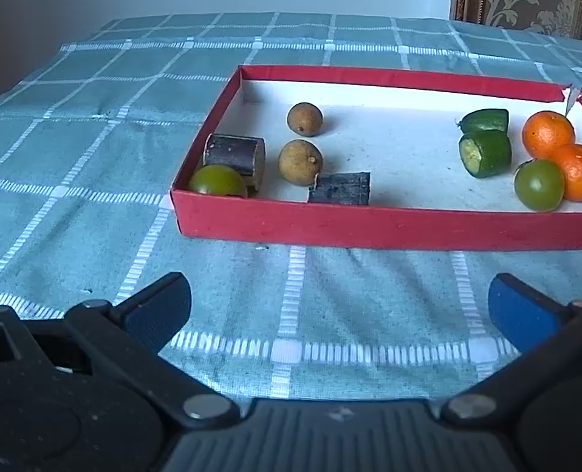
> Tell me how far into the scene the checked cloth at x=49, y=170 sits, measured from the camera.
~321 mm
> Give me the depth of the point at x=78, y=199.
~294 mm
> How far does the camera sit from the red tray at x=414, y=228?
~234 mm
